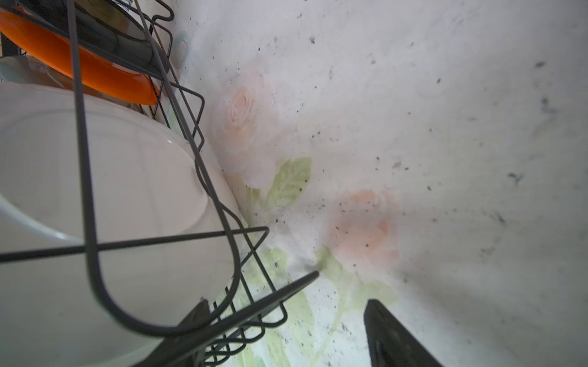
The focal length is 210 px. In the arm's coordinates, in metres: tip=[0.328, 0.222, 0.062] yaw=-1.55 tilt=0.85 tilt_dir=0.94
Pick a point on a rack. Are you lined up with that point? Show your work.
Rack: at (215, 331)
Spot straight below the gripper: (338, 278)
Error right in the image ≈ -0.005 m
Error up in the image ≈ 0.004 m
Image right, in the arm's axes = (cos(yaw), sin(yaw)) = (cos(-1.55), sin(-1.55)) = (0.021, -1.000)
Image up, in the arm's axes = (-sin(yaw), cos(yaw)) = (1.000, 0.021)
Move = error right × image right + error up × image up = -0.005 × (0.021, -1.000) + 0.004 × (1.000, 0.021) = (0.004, 0.005) m
Target = tip + move = (0.328, 0.222) + (0.004, 0.005) = (0.332, 0.227) m
Distance to move = √(0.004² + 0.005²) = 0.006 m
Lined up (within 0.02 m)? 0.006 < 0.02, so yes
